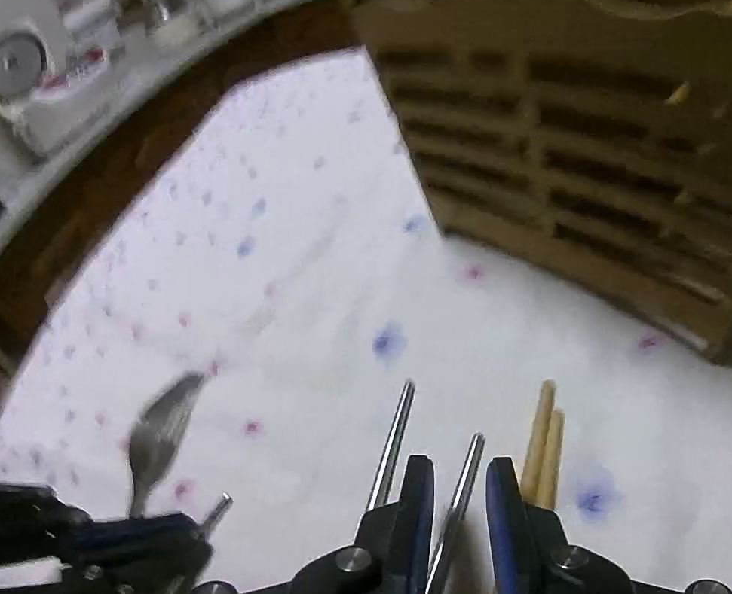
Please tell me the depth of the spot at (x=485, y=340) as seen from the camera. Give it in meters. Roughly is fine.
0.17 meters or so.
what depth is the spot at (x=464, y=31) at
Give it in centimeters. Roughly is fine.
Roughly 12 centimeters from the viewpoint.
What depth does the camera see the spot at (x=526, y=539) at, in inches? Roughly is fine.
3 inches.
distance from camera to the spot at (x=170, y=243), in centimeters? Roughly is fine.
It's about 34 centimeters away.
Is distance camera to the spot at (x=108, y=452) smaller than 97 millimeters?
No
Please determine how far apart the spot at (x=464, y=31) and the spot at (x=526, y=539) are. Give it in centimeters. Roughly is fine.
Somewhere around 13 centimeters.
